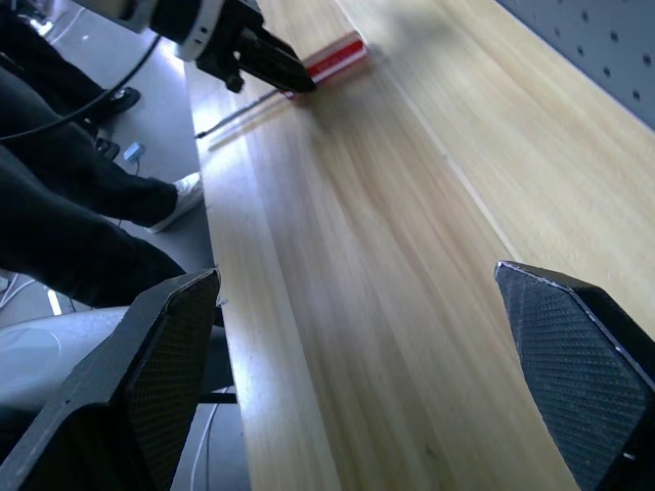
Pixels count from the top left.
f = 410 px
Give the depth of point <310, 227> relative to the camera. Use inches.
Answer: ~11.5 inches.
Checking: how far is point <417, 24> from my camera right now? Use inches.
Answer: ~13.3 inches.
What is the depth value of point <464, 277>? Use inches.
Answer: ~9.0 inches.
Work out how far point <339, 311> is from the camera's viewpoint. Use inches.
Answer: ~9.9 inches.
